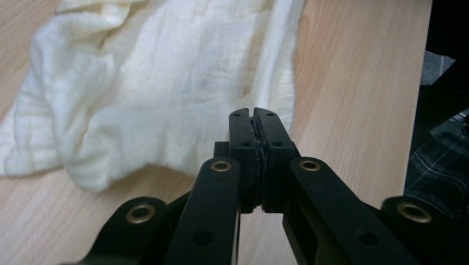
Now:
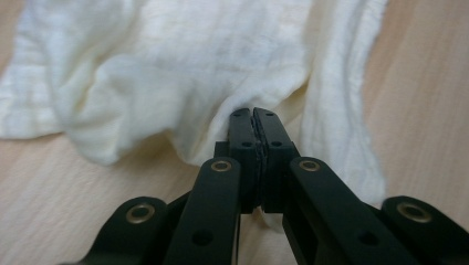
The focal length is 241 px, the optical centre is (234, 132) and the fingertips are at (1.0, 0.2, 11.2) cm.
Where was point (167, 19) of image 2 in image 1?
[142, 76]
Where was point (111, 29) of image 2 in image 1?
[98, 87]
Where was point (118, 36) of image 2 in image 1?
[103, 91]
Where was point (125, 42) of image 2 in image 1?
[108, 94]
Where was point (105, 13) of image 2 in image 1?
[94, 76]
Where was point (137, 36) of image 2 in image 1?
[118, 90]
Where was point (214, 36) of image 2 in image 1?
[178, 81]
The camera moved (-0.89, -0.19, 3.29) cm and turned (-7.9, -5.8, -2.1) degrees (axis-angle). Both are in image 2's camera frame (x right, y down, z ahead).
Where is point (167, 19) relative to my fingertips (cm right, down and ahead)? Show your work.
Match in image 1: (142, 76)
Lens distortion: small
Corrected for the turn = (142, 76) rotated by (7.9, 5.8, 2.1) degrees = (168, 39)
Parallax in y = 39 - 19 = 20 px
Pixels from centre = 39 - 132 = -93 px
Depth = (focal length * move down - pixels from centre * move ahead) / parallax = (241 * (-0.19) - (-93) * 3.29) / 20 = (-45.79 - (-305.97)) / 20 = 260.18 / 20 = 13.0 cm
Right of the camera = (x - centre x) * depth / focal length = (167 - 234) * 13.0 / 241 = -3.6 cm
Down from the camera = (y - centre y) * depth / focal length = (19 - 132) * 13.0 / 241 = -6.1 cm
From the fingertips = (right, down, depth) - fingertips = (-3.6, -6.1, 13.0) - (1.0, 0.2, 11.2) = (-4.6, -6.3, 1.8) cm
Between the fingers? no
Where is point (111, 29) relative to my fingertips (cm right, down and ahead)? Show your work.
Match in image 1: (98, 87)
Lens distortion: small, but the parallax is too slight for a reliable depth
Depth ~ 10.5 cm
Right of the camera = (x - centre x) * depth / focal length = (111 - 234) * 10.5 / 241 = -5.4 cm
Down from the camera = (y - centre y) * depth / focal length = (29 - 132) * 10.5 / 241 = -4.5 cm
From the fingertips = (right, down, depth) - fingertips = (-5.4, -4.5, 10.5) - (1.0, 0.2, 11.2) = (-6.4, -4.7, -0.7) cm
Between the fingers? no
